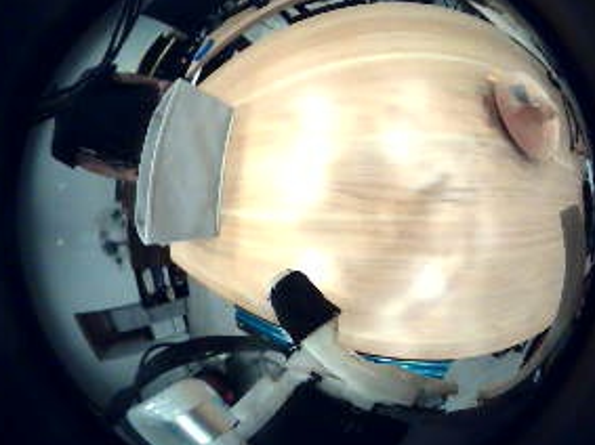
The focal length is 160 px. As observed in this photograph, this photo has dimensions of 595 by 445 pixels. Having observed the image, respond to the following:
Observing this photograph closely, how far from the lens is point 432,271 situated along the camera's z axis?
0.154 m

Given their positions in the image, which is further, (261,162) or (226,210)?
(226,210)

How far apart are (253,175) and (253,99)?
0.188 metres

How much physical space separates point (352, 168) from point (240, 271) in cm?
29.1

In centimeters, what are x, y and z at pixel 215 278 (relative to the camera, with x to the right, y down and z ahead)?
(-21.2, 14.7, 37.6)

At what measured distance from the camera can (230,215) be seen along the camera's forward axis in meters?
0.329

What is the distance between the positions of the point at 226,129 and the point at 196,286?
2377 millimetres

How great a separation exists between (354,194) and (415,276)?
13.5cm

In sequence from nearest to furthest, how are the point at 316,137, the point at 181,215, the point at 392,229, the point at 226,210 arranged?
1. the point at 392,229
2. the point at 316,137
3. the point at 181,215
4. the point at 226,210

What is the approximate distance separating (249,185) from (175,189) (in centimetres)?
14.3

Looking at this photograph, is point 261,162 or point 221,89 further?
point 221,89

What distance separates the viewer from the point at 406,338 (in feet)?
0.552

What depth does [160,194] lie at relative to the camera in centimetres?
22.4

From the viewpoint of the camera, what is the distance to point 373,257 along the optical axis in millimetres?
193

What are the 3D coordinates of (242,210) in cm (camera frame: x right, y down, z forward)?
(-11.0, -2.2, 30.9)

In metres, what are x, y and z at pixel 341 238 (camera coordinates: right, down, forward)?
(0.061, 0.022, 0.214)

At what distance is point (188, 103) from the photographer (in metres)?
0.220

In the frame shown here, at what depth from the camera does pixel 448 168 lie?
135 mm

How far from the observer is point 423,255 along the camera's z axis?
160 mm

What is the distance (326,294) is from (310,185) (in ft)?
0.553

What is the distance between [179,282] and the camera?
210.2 cm

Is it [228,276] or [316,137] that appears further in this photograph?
[228,276]

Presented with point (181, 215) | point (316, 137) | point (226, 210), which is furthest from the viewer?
point (226, 210)
